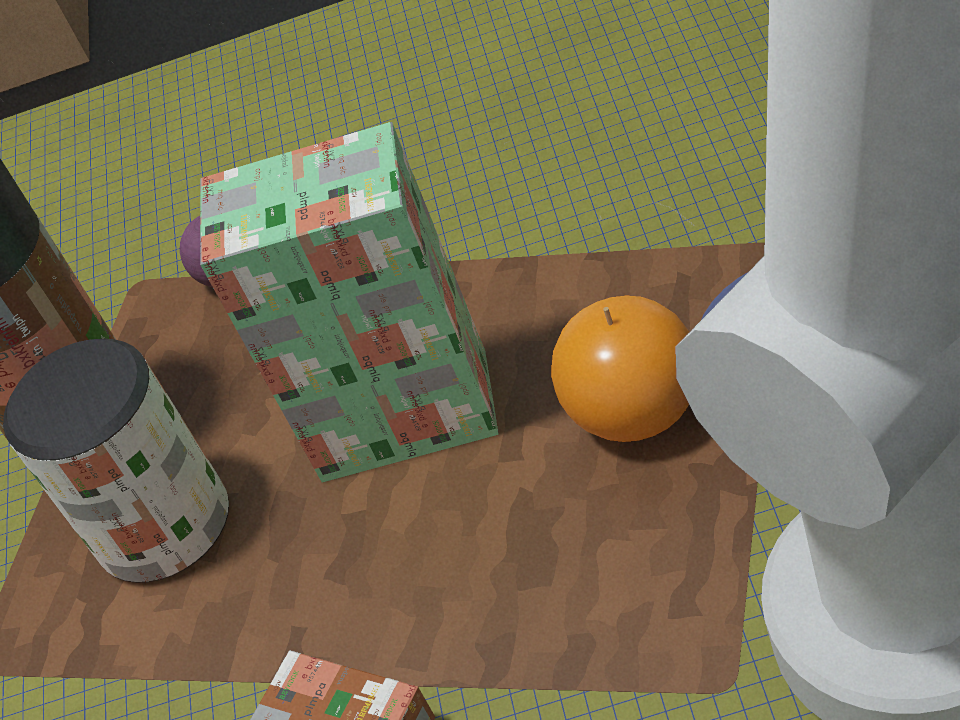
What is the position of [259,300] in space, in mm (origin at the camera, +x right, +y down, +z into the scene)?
(-100, -27, 779)

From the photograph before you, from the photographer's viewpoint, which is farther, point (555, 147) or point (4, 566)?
point (555, 147)

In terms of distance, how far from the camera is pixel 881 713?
0.675 m

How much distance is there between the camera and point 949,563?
645 millimetres

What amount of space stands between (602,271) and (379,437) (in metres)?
0.159

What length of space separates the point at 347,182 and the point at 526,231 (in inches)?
8.23

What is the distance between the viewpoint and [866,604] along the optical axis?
26.14 inches

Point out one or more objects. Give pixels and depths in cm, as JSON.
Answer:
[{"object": "box", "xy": [347, 302], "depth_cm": 78.6}]

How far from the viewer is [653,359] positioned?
2.603 feet

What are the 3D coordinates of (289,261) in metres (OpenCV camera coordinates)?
(-0.085, -0.044, 0.764)

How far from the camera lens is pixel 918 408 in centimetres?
55.1

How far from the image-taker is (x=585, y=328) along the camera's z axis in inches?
31.79

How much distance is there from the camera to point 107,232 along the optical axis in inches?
41.84

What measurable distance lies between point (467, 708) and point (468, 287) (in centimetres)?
26.5

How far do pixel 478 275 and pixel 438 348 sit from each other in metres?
0.139

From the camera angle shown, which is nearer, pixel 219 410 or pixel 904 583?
pixel 904 583

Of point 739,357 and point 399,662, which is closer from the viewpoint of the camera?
point 739,357

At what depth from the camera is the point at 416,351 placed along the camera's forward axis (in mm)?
814
